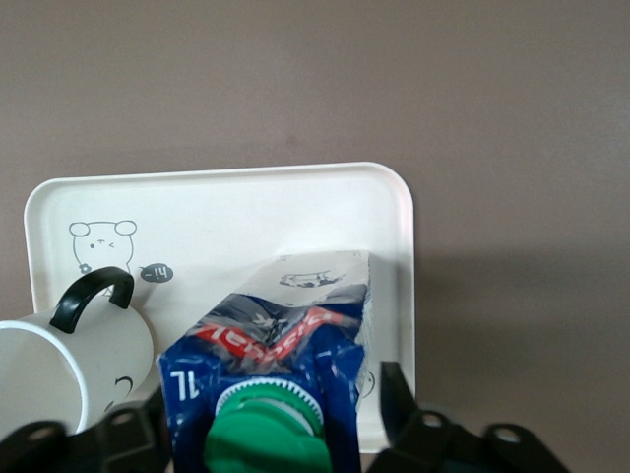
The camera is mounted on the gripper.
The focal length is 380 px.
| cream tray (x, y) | x=245, y=217 |
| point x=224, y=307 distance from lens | 6.0 in |
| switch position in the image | Switch not found |
